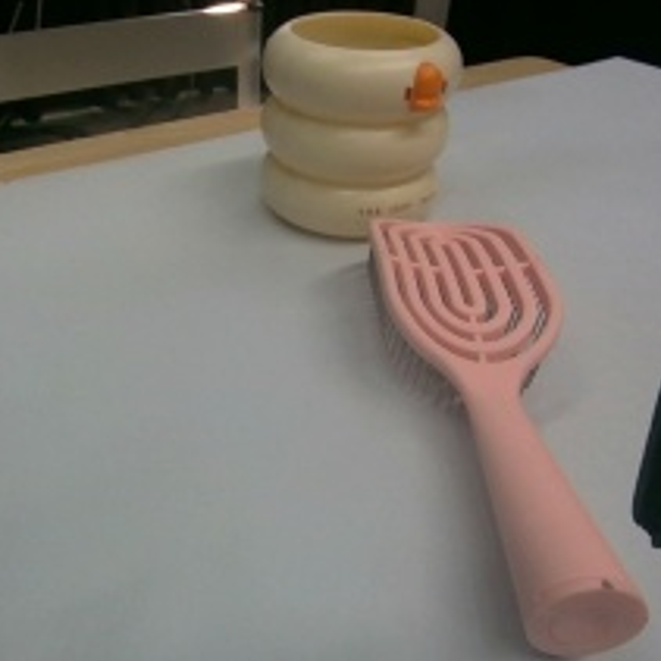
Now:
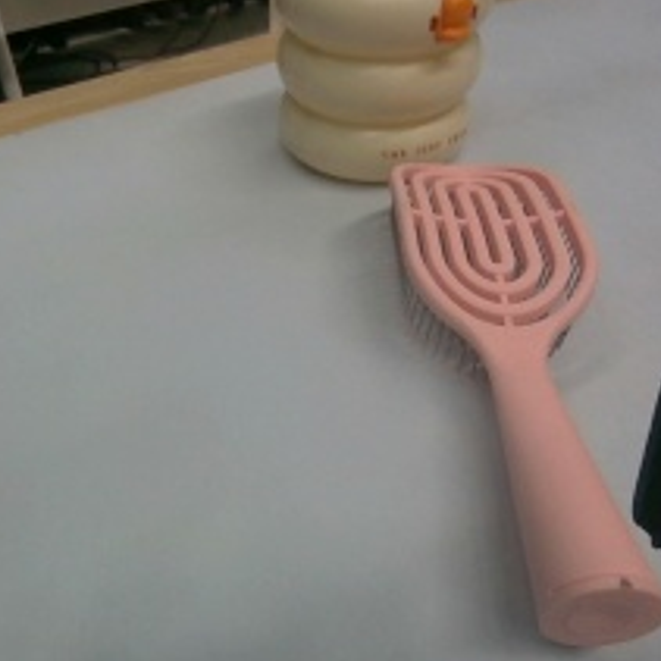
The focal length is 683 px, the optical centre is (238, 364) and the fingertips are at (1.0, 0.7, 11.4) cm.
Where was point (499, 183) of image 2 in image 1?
[468, 237]
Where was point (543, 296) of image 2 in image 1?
[513, 336]
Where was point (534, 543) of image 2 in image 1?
[517, 553]
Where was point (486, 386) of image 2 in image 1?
[463, 419]
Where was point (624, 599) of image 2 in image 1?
[606, 602]
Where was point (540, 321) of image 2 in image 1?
[512, 358]
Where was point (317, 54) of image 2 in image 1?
[300, 117]
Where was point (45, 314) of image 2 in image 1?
[30, 345]
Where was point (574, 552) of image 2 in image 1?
[556, 559]
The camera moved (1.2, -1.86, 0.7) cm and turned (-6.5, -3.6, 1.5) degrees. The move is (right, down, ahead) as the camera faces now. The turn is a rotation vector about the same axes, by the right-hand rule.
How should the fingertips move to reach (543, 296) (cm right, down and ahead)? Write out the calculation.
In image 1: (513, 336)
Lens distortion: small
Without the rotation = (513, 336) rotated by (6.5, 3.6, -1.5) degrees = (566, 248)
Disparity in y = 248 - 296 = -48 px
Pixels from centre = 248 - 364 = -116 px
Depth = (focal length * move down - pixels from centre * move ahead) / disparity = (683 * (-1.86) - (-116) * 0.7) / (-48) = (-1270.38 - (-81.2)) / (-48) = -1189.18 / (-48) = 24.8 cm
Right of the camera = (x - centre x) * depth / focal length = (543 - 238) * 24.8 / 683 = 11.1 cm
Down from the camera = (y - centre y) * depth / focal length = (296 - 364) * 24.8 / 683 = -2.5 cm
Offset = (right, down, depth) - fingertips = (11.1, -2.5, 24.8) - (1.0, 0.7, 11.4) = (10.1, -3.2, 13.4) cm
Between the fingers? no
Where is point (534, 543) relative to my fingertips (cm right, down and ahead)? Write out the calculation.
In image 1: (517, 553)
Lens distortion: small
Without the rotation = (517, 553) rotated by (6.5, 3.6, -1.5) degrees = (565, 468)
Disparity in y = 468 - 543 = -75 px
Pixels from centre = 468 - 364 = 104 px
Depth = (focal length * move down - pixels from centre * move ahead) / disparity = (683 * (-1.86) - 104 * 0.7) / (-75) = (-1270.38 - 72.8) / (-75) = -1343.18 / (-75) = 17.9 cm
Right of the camera = (x - centre x) * depth / focal length = (534 - 238) * 17.9 / 683 = 7.8 cm
Down from the camera = (y - centre y) * depth / focal length = (543 - 364) * 17.9 / 683 = 4.7 cm
Offset = (right, down, depth) - fingertips = (7.8, 4.7, 17.9) - (1.0, 0.7, 11.4) = (6.8, 4.0, 6.5) cm
Between the fingers? no
